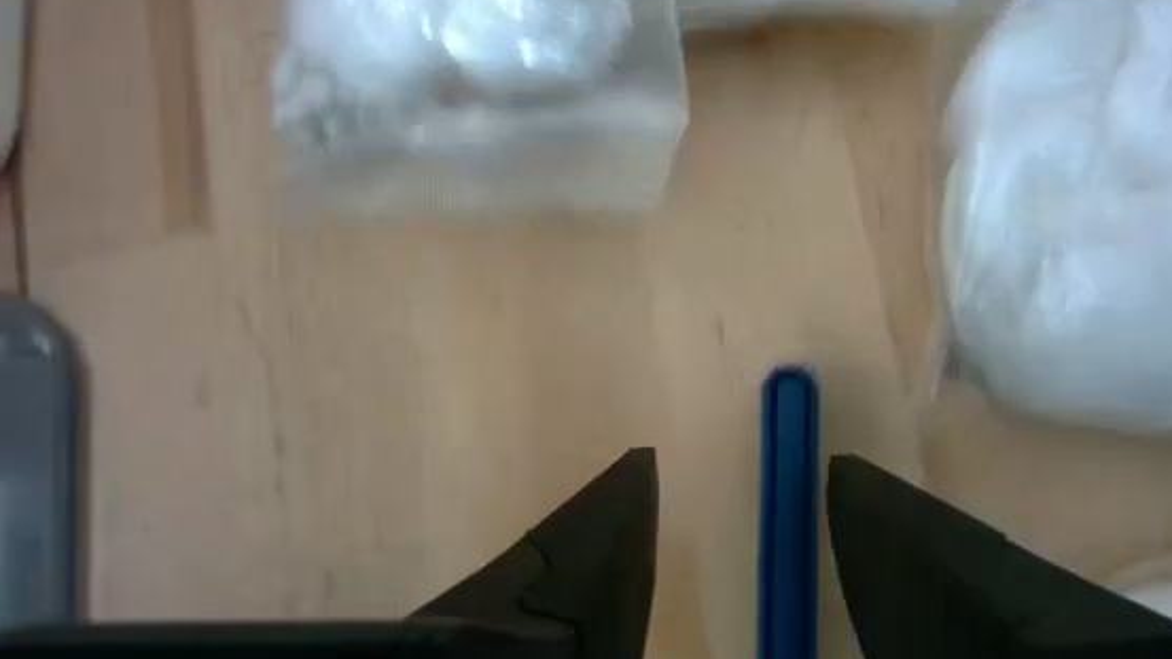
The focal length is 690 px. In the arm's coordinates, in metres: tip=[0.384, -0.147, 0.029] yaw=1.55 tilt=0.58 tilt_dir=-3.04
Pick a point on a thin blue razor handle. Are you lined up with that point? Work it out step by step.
Thin blue razor handle: at (787, 501)
Where the gripper would land: (744, 484)
Error right in the picture ~ 0.007 m
Error up in the picture ~ -0.003 m
Picture right, in the arm's axes = (cos(yaw), sin(yaw)) = (cos(1.55), sin(1.55)) = (0.021, 1.000)
Picture up, in the arm's axes = (-sin(yaw), cos(yaw)) = (-1.000, 0.021)
Move = error right * picture right + error up * picture up = 0.007 * (0.021, 1.000) + (-0.003) * (-1.000, 0.021) = (0.003, 0.007) m
Target = tip + move = (0.384, -0.147) + (0.003, 0.007) = (0.387, -0.140) m
Distance to move = sqrt(0.003**2 + 0.007**2) = 0.008 m
Lined up (within 0.02 m)? 0.008 < 0.02, so yes
